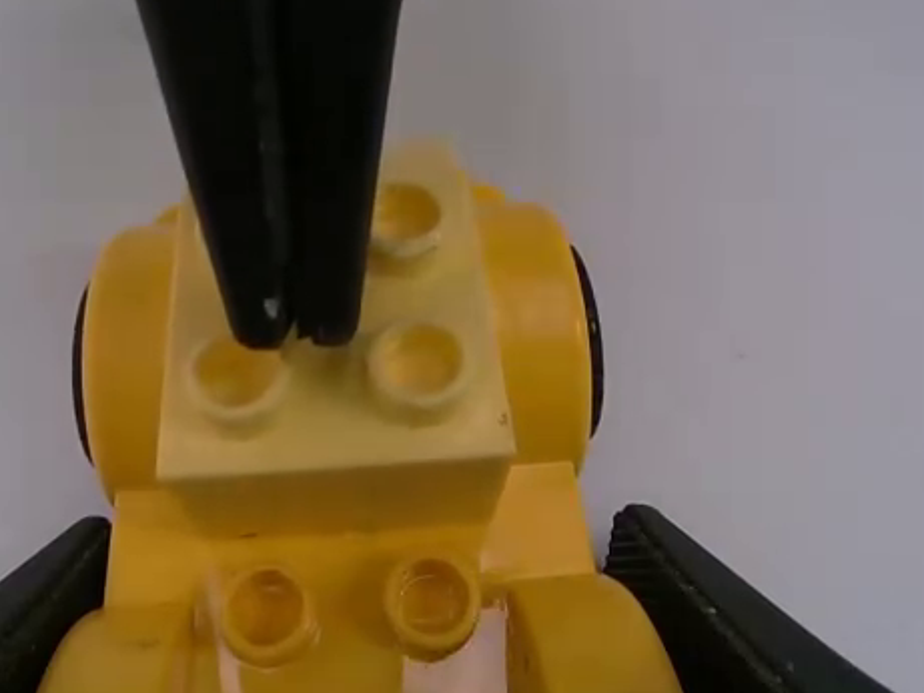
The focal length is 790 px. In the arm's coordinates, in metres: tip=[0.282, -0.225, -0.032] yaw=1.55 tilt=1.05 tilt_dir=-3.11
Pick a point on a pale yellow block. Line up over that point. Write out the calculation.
Pale yellow block: pixel (333, 455)
Where the gripper would land: (365, 557)
Error right in the picture ≈ 0.000 m
Error up in the picture ≈ 0.002 m
Picture right, in the arm's axes = (cos(yaw), sin(yaw)) = (cos(1.55), sin(1.55)) = (0.021, 1.000)
Picture up, in the arm's axes = (-sin(yaw), cos(yaw)) = (-1.000, 0.021)
Move = error right * picture right + error up * picture up = 0.000 * (0.021, 1.000) + 0.002 * (-1.000, 0.021) = (-0.002, 0.000) m
New position = tip + move = (0.282, -0.225) + (-0.002, 0.000) = (0.280, -0.225) m
Length of the move = sqrt((-0.002)^2 + 0.000^2) = 0.002 m
Already lined up (within 0.02 m)? 0.002 < 0.02, so yes
